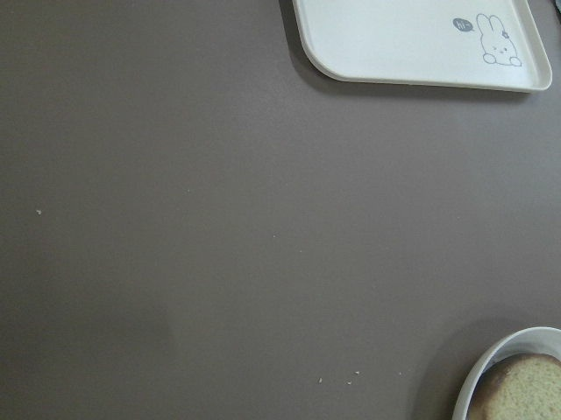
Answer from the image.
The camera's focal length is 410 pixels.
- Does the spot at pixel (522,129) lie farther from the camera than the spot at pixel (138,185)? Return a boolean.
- true
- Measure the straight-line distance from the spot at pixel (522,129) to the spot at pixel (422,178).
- 15.7 centimeters
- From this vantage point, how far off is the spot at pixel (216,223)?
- 26.5 centimeters
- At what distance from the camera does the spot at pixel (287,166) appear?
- 29.7 centimeters
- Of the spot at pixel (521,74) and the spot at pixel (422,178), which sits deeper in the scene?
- the spot at pixel (521,74)
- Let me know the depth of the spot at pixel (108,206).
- 24.2 centimeters
